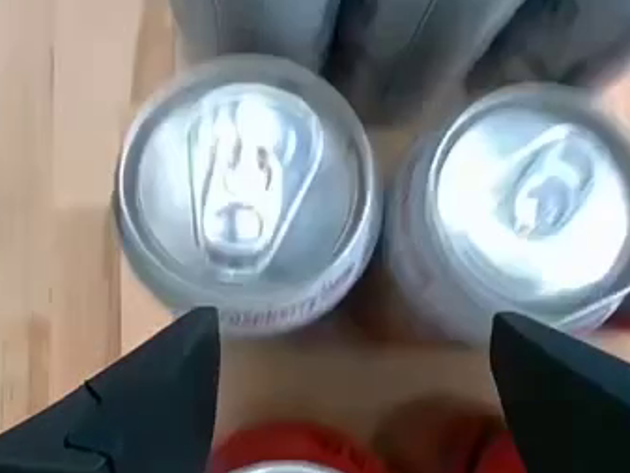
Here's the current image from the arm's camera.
### Along the camera's optical axis, how much farther is pixel (449,387) than pixel (470,296) (m)? Roughly is fine.
Something like 0.26 m.

### Along the camera's optical axis, how much farther is pixel (457,406) than pixel (212,144) (m)? Roughly is fine.
Something like 0.26 m.

### Along the camera's optical axis, how much farther is pixel (230,36) than pixel (587,204) (m)? Roughly is fine.
Something like 0.03 m.

### How far is pixel (440,258) from me, looking through this camera (m)? Roughly is fine.
0.13 m or so.

### Tell me the distance between pixel (587,204) and pixel (457,406). (Unit: m) Roughly is fine.
It comes to 0.28 m.

### how far is it pixel (449,387) to pixel (230,36)
(Unit: m) Roughly is fine.
The distance is about 0.29 m.

